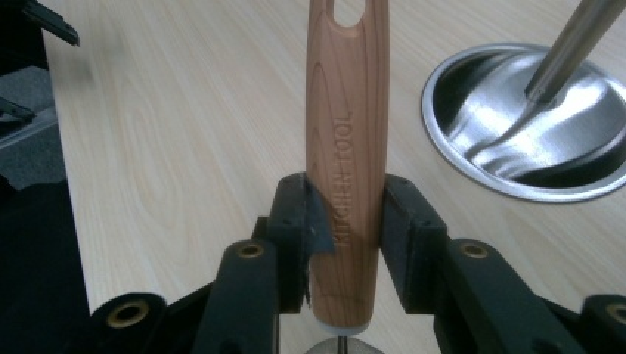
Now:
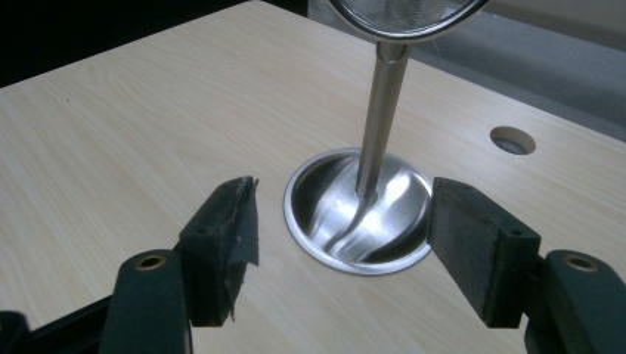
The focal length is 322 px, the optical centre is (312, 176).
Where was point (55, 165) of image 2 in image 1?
[188, 29]
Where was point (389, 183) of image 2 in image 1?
[570, 90]
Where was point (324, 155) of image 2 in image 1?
[482, 49]
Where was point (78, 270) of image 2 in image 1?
[204, 129]
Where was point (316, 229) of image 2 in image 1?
[458, 131]
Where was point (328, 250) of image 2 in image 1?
[470, 157]
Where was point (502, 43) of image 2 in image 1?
out of view
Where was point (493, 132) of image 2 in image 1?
out of view
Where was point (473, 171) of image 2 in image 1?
out of view
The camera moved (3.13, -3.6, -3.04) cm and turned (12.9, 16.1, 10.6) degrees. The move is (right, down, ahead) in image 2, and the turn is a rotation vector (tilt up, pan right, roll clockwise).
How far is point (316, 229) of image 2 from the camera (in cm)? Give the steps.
Match in image 1: (458, 131)
Lens distortion: small
Corrected for the turn = (458, 131) rotated by (-12.9, -16.1, -10.6) degrees = (355, 189)
Disparity in y = 189 - 229 = -40 px
Pixels from centre = 189 - 176 = 13 px
Depth = (focal length · move down - pixels from centre · move ahead) / disparity = (322 · (-3.6) - 13 · (-3.04)) / (-40) = (-1159.2 - (-39.52)) / (-40) = -1119.68 / (-40) = 28.0 cm
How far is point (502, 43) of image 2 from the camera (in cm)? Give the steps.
Match in image 1: out of view, so can't triangulate
Estimated depth ≈ 235.6 cm
